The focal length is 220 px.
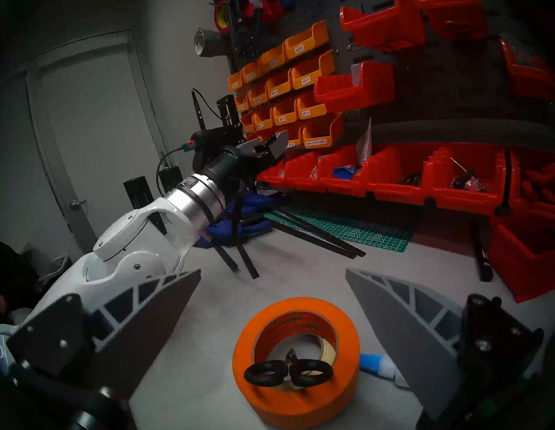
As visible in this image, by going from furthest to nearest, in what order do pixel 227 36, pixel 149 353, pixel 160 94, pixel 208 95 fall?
pixel 160 94, pixel 208 95, pixel 227 36, pixel 149 353

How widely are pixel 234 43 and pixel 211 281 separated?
613mm

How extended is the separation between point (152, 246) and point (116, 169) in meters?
2.108

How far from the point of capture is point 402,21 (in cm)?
24.2

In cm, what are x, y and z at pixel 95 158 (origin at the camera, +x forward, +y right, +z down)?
(167.2, -163.5, -50.8)

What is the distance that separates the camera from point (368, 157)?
402 mm

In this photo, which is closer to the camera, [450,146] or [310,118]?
[450,146]

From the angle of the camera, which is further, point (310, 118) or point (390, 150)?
point (310, 118)

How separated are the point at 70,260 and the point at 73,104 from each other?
1400 millimetres

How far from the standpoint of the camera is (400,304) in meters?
0.066

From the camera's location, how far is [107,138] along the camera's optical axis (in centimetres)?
170.9

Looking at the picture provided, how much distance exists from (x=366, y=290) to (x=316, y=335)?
6.70 inches

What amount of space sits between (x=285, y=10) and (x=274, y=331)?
62.3 cm

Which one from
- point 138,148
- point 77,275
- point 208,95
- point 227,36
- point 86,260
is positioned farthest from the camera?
point 138,148

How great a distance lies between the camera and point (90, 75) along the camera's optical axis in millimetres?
1488

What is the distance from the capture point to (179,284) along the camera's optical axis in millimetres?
90

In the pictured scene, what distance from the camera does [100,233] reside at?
1786 mm

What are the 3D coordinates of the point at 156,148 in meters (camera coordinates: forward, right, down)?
(2.009, -1.201, -0.667)

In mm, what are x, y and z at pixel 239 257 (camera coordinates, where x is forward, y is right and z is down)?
(457, -81, 90)

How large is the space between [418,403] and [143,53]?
2707 millimetres

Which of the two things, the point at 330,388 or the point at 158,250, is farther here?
the point at 158,250

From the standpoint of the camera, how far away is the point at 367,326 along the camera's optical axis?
247mm

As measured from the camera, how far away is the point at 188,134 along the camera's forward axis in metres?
1.640
